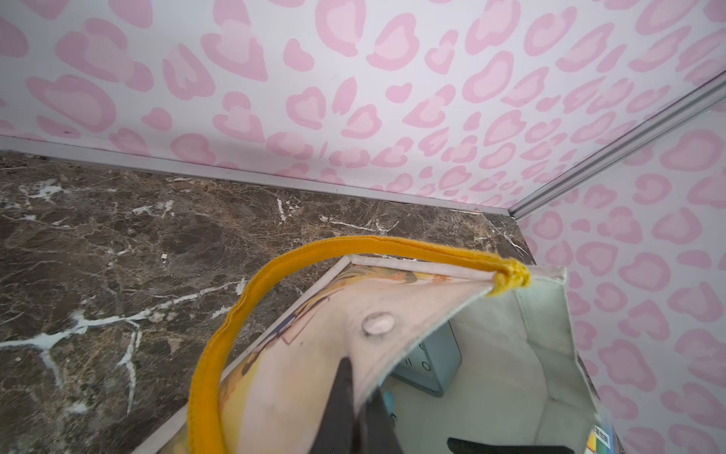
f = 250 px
- From this vantage point, how far off is the point at (581, 427)?
- 173 mm.
- If you stretched a string from the point at (243, 72) straight to the point at (581, 427), how long would it be?
- 438 mm.
- Is the point at (605, 419) at less than 370 mm from the camera? Reply YES or NO.
- NO.
